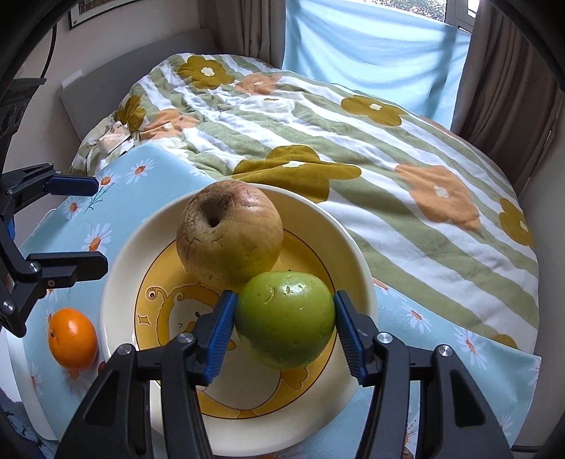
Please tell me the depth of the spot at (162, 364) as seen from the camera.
5.9cm, roughly.
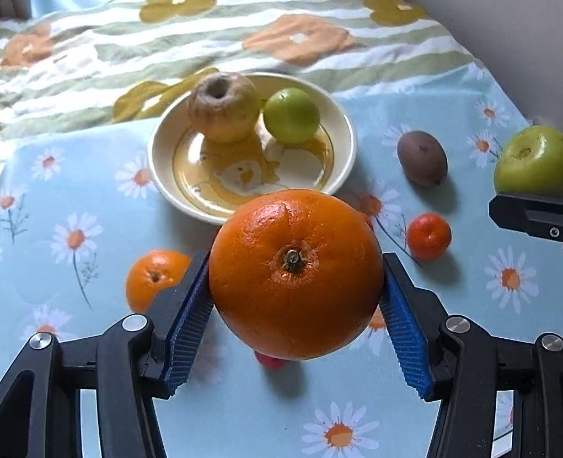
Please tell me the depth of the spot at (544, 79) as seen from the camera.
64.8cm, roughly.
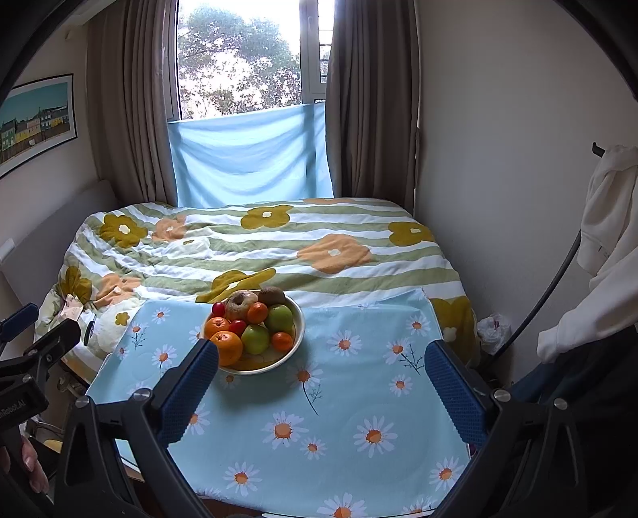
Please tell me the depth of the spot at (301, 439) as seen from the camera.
28.6cm, roughly.
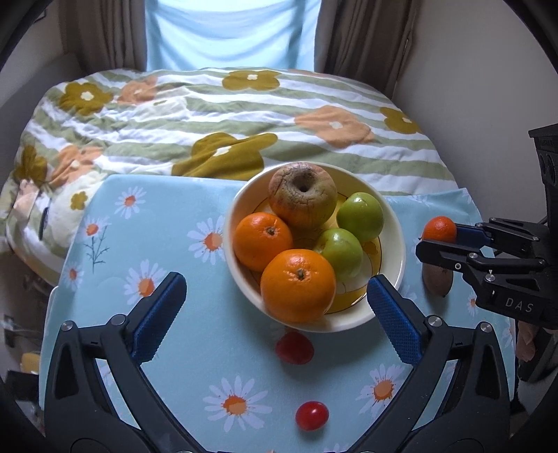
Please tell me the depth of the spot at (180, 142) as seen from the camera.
59.9cm, roughly.
